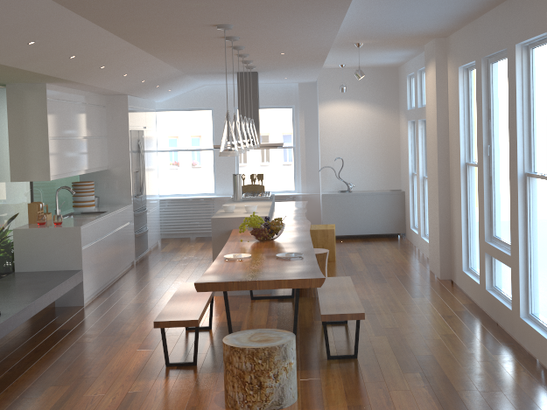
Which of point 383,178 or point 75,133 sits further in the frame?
point 383,178

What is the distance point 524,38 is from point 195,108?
8.16m

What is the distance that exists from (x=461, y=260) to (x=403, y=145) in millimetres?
4238

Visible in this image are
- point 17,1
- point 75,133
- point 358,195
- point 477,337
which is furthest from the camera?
point 358,195

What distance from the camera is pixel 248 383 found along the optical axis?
481cm

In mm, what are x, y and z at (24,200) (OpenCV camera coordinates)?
(-2620, -53, 8447)

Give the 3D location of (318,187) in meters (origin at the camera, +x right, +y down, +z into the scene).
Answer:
(0.75, -0.29, 12.98)

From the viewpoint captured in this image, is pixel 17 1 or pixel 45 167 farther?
pixel 45 167

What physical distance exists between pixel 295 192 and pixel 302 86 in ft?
5.87

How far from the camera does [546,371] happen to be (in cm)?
530

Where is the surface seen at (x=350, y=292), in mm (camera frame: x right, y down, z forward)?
(630, 713, 6339)

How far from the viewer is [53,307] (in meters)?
8.10

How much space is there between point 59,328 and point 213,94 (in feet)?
21.4

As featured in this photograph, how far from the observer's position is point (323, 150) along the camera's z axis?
12.5 metres

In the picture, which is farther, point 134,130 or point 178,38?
point 134,130

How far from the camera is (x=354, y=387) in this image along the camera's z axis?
17.0 feet

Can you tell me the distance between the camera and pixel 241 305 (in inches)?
308

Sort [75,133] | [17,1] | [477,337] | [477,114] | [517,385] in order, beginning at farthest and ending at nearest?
1. [75,133]
2. [477,114]
3. [477,337]
4. [517,385]
5. [17,1]

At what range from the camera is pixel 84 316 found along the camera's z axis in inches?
302

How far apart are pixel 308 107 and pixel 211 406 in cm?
844

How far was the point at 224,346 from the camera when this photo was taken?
4.93 meters

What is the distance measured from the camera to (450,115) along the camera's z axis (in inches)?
329

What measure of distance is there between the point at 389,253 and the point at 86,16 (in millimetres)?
6403
